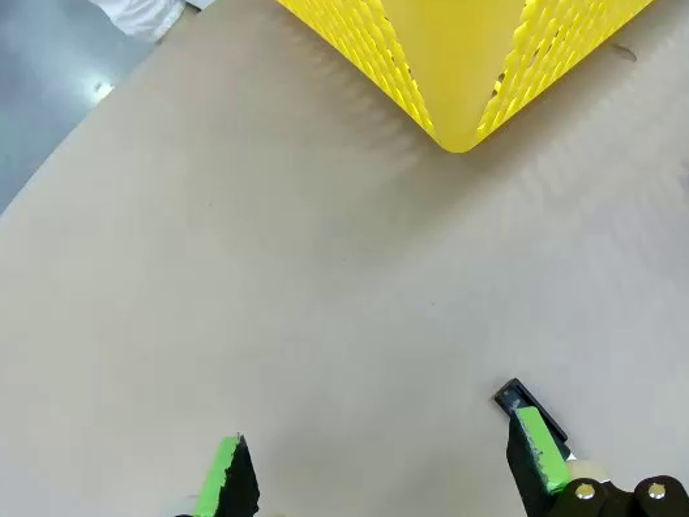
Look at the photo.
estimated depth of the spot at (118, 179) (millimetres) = 301
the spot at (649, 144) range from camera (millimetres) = 233
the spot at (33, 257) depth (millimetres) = 309
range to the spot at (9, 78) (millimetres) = 1708
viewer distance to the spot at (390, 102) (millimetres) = 269
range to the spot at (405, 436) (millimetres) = 232
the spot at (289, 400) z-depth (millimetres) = 248
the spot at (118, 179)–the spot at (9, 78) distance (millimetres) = 2145
